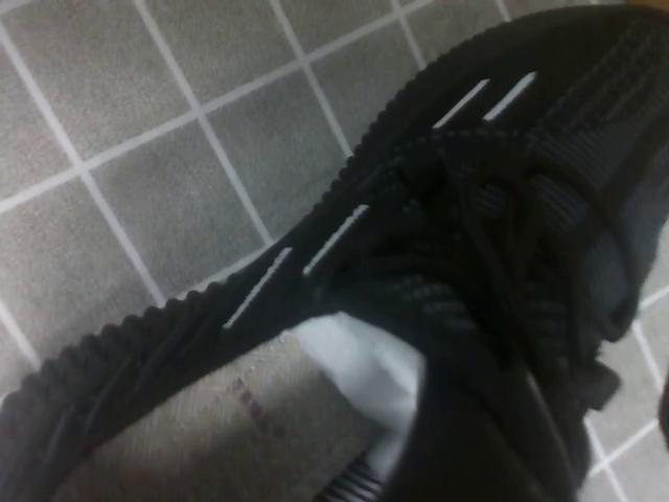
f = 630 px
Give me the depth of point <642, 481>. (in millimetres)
270 millimeters
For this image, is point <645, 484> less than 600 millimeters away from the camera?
yes
